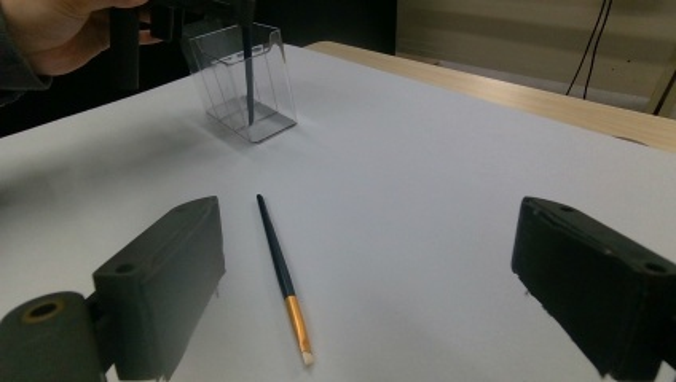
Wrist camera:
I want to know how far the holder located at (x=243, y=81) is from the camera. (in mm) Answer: 322 millimetres
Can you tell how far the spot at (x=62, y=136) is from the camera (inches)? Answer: 18 inches
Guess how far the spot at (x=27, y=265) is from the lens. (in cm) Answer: 27 centimetres
